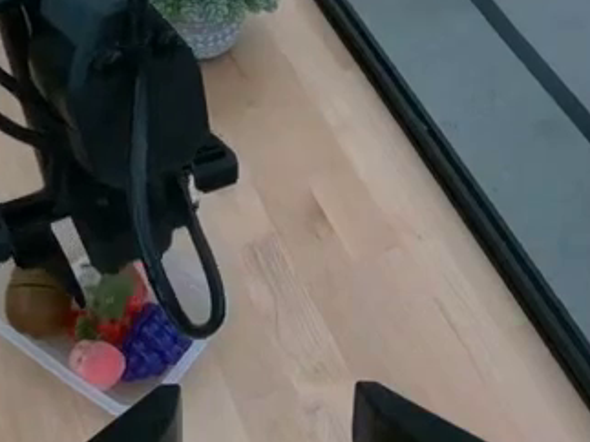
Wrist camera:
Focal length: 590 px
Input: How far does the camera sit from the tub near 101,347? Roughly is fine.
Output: 16 inches
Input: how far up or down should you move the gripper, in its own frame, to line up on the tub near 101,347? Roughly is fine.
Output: down: 5 inches
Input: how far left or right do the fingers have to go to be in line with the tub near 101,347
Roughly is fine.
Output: left: 3 inches
